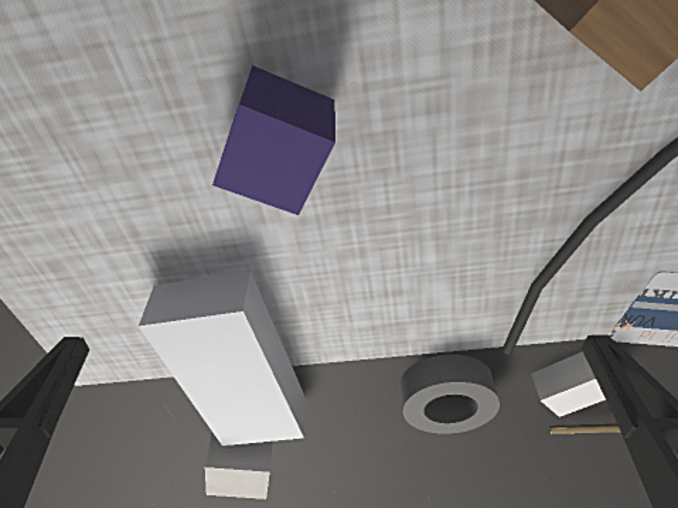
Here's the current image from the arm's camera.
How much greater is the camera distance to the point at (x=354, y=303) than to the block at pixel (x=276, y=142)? roughly 10.1cm
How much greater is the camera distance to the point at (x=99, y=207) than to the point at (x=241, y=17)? roughly 5.2cm
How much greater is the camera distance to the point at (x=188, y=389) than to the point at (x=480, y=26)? roughly 9.6cm
